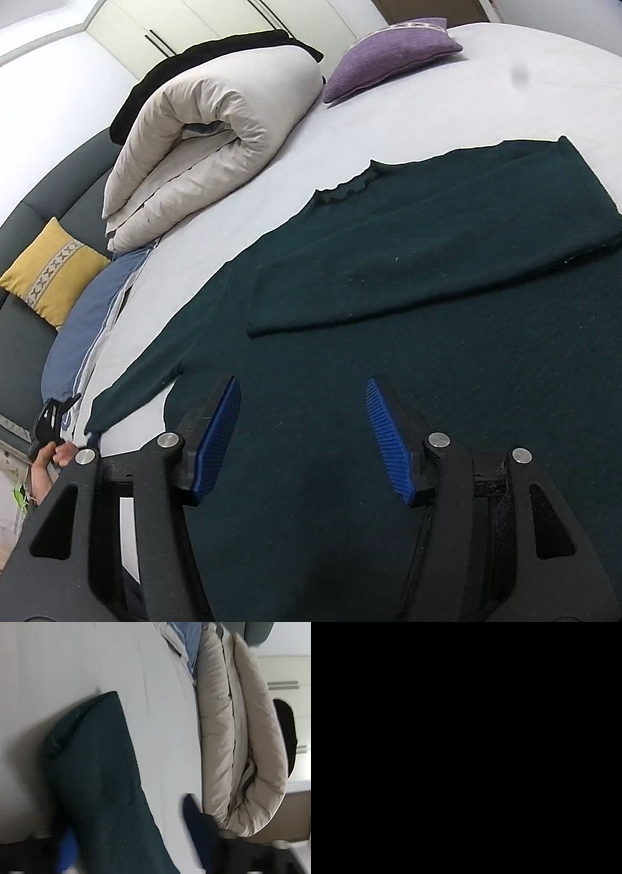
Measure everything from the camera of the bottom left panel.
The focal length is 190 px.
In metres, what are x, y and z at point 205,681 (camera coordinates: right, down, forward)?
(0.192, -0.253, 0.683)

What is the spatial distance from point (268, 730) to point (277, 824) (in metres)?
2.67

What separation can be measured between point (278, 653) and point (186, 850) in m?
2.62

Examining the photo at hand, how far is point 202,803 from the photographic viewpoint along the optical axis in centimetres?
67.5

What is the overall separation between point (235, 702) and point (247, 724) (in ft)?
0.34

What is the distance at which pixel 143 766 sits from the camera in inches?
8.43

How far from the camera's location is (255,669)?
2.208 ft

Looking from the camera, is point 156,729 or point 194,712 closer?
point 156,729

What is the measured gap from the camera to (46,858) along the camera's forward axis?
0.06m

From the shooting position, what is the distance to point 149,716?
0.24 m

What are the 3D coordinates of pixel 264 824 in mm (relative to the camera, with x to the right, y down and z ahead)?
(442, 305, 636)

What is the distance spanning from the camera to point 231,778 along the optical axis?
694mm

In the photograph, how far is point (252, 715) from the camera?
2.249ft

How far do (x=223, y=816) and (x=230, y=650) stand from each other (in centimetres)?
67.0

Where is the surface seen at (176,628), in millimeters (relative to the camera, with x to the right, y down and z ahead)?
(55, -271, 378)

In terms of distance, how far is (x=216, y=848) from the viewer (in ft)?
0.23

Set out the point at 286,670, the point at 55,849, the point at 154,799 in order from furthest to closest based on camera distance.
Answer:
the point at 286,670
the point at 154,799
the point at 55,849

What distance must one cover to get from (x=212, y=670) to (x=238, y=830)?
2.019 feet

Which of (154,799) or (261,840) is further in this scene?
(261,840)

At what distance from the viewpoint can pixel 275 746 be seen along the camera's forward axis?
0.64 metres

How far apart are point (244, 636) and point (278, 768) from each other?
3.771 feet

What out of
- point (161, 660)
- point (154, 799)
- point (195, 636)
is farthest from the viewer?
point (195, 636)

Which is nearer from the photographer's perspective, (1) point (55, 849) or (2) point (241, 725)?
(1) point (55, 849)
